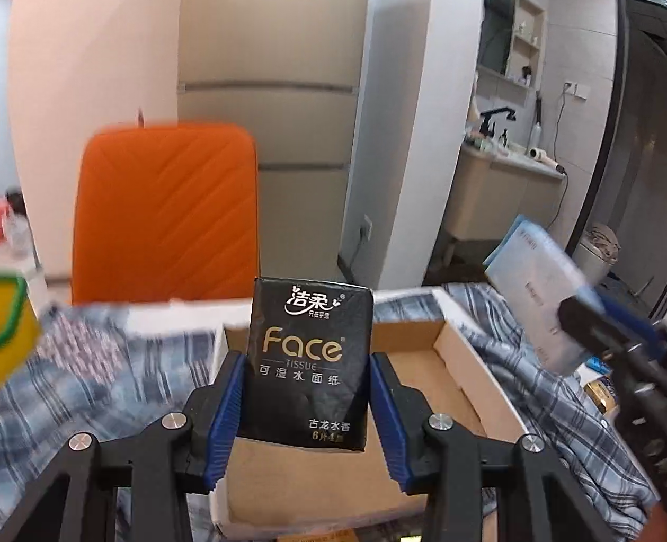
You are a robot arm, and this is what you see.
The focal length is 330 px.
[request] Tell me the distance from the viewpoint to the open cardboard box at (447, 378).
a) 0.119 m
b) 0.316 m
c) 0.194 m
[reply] b
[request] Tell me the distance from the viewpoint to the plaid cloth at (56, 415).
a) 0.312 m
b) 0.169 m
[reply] b
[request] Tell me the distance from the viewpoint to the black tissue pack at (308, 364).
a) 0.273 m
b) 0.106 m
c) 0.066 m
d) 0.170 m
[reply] b
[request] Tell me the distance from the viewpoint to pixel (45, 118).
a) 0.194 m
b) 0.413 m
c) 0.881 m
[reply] c
